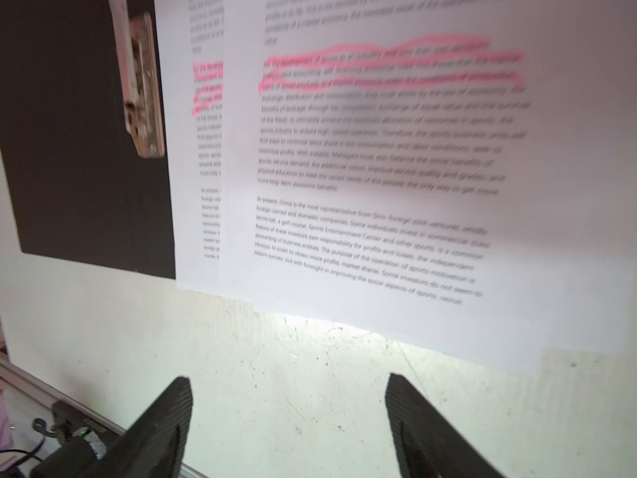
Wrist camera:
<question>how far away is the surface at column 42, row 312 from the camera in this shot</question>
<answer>Around 13.4in.</answer>
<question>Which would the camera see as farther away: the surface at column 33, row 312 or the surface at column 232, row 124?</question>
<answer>Farther: the surface at column 33, row 312</answer>
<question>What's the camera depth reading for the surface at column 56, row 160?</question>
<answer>Depth: 10.5in.</answer>
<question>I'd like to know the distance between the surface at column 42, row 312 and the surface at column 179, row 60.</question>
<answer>My estimate is 15.6in.</answer>
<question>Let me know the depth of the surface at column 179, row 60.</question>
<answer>I'd say 7.8in.</answer>
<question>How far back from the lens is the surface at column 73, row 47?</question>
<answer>About 9.0in from the camera.</answer>
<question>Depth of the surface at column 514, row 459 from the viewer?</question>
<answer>About 6.9in from the camera.</answer>
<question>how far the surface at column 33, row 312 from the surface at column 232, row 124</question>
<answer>Best guess: 17.1in.</answer>
